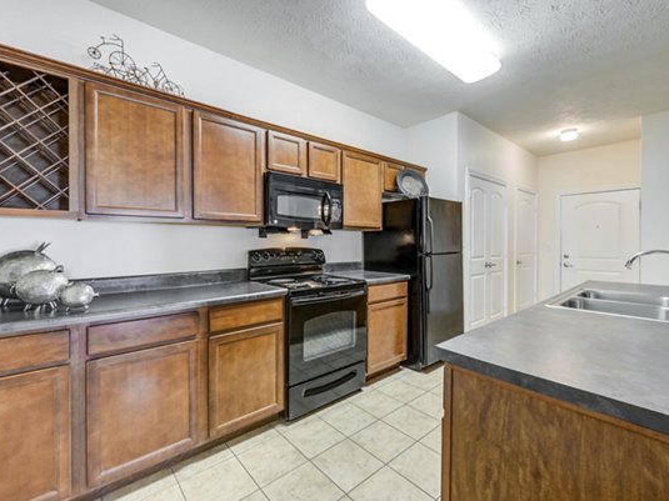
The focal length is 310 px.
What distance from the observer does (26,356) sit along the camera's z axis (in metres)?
1.25

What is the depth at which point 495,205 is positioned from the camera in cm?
406

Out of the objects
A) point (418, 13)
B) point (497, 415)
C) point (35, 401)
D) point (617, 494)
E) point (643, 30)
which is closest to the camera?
point (617, 494)

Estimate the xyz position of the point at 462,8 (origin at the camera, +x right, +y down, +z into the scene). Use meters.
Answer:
(0.77, -1.47, 1.89)

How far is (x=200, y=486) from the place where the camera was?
156 centimetres

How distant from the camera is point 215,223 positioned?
81.3 inches

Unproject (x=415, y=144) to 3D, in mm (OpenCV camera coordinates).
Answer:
(1012, -1328, 3887)

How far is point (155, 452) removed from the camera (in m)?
1.58

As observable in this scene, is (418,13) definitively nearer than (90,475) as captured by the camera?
No

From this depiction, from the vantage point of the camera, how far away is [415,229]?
9.48 feet

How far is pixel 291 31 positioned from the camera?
2130 millimetres

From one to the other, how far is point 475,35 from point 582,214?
402 cm

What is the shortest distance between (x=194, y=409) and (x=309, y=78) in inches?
106

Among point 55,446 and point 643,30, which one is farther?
point 643,30

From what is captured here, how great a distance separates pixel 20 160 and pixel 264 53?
172cm

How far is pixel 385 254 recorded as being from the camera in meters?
3.19

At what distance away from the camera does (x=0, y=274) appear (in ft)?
4.76

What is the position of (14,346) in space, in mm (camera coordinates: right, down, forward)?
(-1295, 389, 1223)

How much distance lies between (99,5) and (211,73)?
0.72 meters

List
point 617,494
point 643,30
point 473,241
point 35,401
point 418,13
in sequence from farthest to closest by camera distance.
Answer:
point 473,241, point 643,30, point 418,13, point 35,401, point 617,494

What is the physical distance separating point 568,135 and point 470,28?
2.79 meters

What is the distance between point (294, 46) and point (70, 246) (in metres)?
2.01

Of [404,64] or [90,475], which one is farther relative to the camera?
[404,64]
